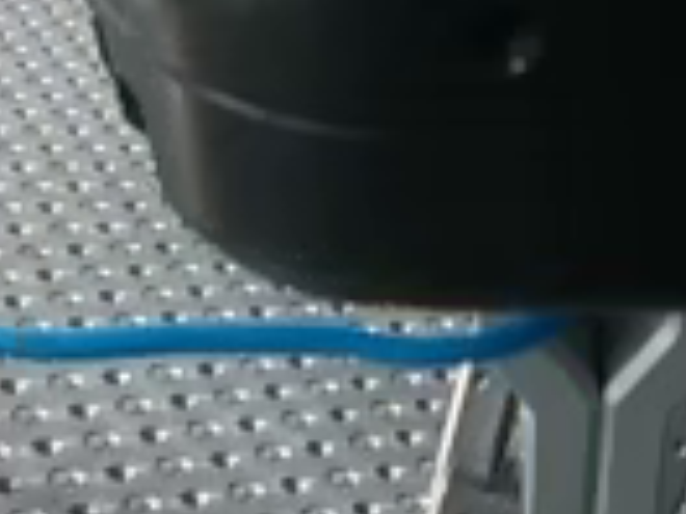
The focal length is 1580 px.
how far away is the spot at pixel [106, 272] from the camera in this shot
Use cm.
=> 49.3 centimetres
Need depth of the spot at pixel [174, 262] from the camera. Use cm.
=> 50.7 centimetres
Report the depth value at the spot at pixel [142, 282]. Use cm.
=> 48.9 centimetres
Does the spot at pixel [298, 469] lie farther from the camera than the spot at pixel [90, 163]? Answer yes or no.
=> No
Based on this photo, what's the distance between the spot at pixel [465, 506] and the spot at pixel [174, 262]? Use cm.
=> 31.0 centimetres
